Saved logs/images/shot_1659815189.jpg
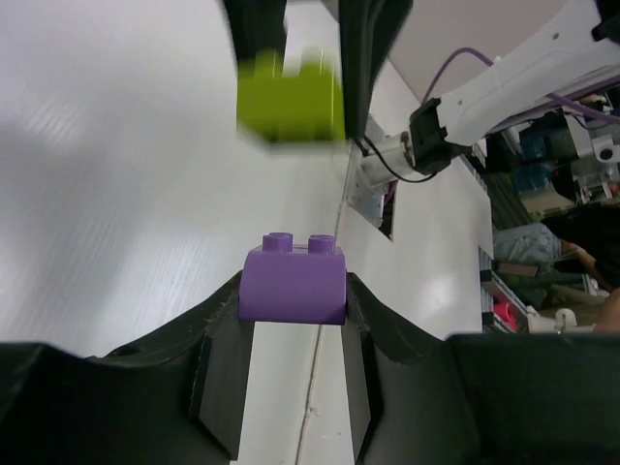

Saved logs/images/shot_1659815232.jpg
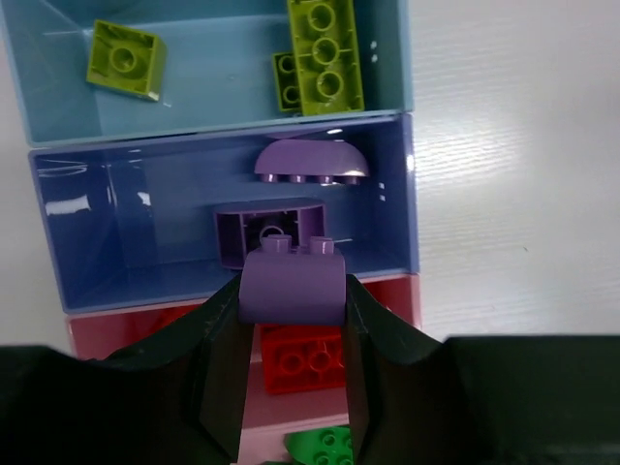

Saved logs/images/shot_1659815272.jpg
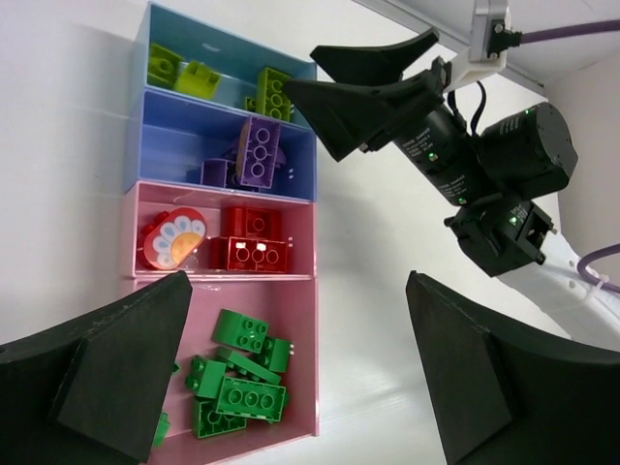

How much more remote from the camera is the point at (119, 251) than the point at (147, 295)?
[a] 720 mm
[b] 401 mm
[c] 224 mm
[c] 224 mm
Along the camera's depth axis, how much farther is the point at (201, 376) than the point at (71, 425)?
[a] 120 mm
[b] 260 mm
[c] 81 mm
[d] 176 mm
[b] 260 mm
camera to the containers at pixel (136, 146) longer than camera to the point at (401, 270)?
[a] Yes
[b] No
[b] No
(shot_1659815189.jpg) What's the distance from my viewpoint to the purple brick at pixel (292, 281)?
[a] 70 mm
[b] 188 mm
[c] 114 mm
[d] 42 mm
[c] 114 mm
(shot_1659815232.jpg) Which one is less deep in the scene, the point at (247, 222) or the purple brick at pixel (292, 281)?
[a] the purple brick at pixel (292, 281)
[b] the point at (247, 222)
[a] the purple brick at pixel (292, 281)
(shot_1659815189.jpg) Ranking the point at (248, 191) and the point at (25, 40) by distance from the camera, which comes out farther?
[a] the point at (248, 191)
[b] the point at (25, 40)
[a] the point at (248, 191)
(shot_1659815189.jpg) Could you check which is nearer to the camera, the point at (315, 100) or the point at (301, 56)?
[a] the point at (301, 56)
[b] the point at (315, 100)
[b] the point at (315, 100)
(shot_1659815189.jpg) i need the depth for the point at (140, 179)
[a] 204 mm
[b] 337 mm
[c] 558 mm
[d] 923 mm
[b] 337 mm
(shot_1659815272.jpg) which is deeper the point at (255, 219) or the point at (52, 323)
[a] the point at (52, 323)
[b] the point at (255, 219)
[b] the point at (255, 219)
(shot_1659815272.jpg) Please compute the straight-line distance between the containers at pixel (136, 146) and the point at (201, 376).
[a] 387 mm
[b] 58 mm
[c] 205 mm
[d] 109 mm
[c] 205 mm
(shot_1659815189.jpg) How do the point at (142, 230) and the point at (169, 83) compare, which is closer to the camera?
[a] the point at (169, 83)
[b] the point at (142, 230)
[b] the point at (142, 230)
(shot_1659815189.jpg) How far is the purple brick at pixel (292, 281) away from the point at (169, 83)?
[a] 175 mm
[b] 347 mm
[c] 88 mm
[b] 347 mm
